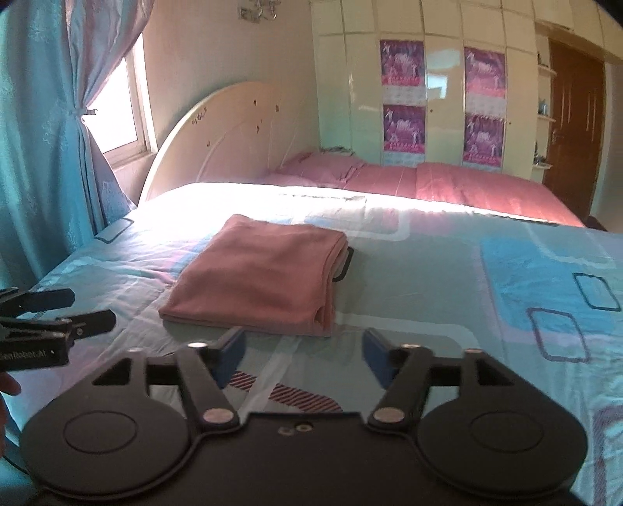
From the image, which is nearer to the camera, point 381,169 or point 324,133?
point 381,169

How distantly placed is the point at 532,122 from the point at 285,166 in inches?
91.96

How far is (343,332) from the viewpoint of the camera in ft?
1.160

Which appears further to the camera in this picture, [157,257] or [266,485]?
[157,257]

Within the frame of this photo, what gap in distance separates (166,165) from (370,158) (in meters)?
2.086

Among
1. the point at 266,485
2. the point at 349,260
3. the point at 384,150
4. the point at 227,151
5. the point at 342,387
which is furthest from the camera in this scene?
the point at 384,150

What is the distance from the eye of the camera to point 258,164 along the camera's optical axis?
1.630 m

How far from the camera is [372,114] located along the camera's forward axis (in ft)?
7.728

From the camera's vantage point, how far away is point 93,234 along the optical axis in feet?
2.109

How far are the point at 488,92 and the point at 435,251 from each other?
246.9 cm

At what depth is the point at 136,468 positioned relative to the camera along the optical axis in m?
0.038

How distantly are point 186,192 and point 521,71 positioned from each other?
284.6cm

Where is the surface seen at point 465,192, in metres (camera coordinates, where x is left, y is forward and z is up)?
(-0.837, 1.353, 0.419)

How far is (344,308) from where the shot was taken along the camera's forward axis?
1.290 ft

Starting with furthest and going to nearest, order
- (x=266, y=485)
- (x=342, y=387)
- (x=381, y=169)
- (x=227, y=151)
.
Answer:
(x=381, y=169)
(x=227, y=151)
(x=342, y=387)
(x=266, y=485)

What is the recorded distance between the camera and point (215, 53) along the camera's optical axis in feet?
3.772

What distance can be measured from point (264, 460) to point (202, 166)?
132.7cm

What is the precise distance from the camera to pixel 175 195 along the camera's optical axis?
821 millimetres

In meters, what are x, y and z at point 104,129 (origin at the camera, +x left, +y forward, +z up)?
(0.755, 0.784, 0.521)

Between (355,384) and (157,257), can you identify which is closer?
(355,384)

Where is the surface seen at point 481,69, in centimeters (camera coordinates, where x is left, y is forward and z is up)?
(-151.3, 175.4, 175.9)

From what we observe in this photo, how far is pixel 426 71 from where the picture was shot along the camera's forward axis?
195.8 cm

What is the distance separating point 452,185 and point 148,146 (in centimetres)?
155.1
